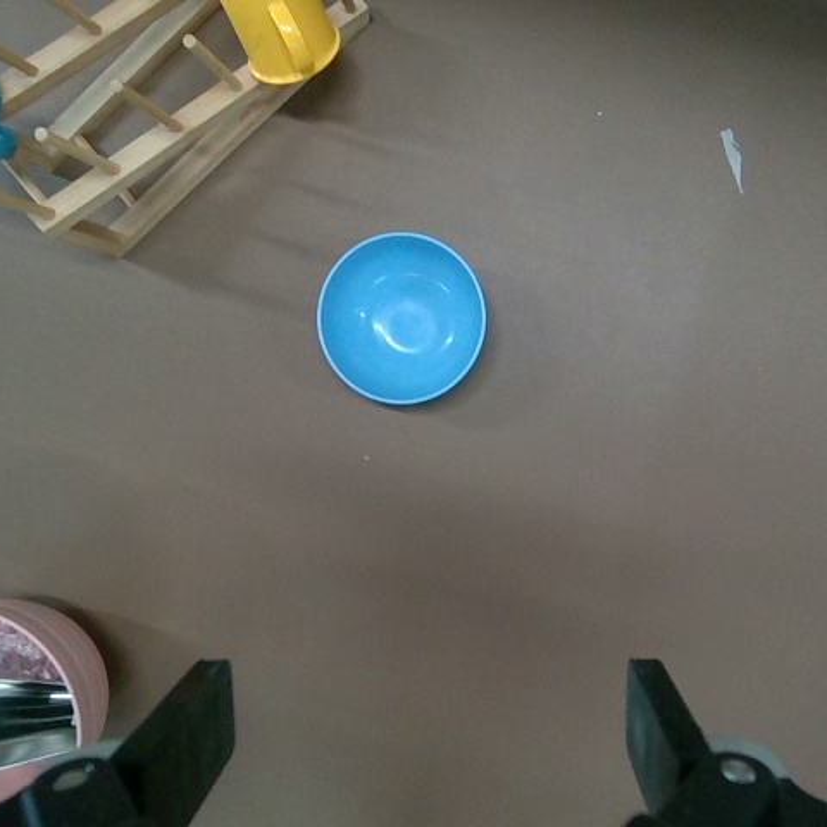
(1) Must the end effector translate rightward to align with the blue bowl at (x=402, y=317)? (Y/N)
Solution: N.
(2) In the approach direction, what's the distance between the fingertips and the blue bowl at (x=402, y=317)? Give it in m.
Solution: 0.412 meters.
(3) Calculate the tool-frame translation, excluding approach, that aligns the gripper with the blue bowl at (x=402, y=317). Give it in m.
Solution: Left: 0.051 meters, up: 0.114 meters.
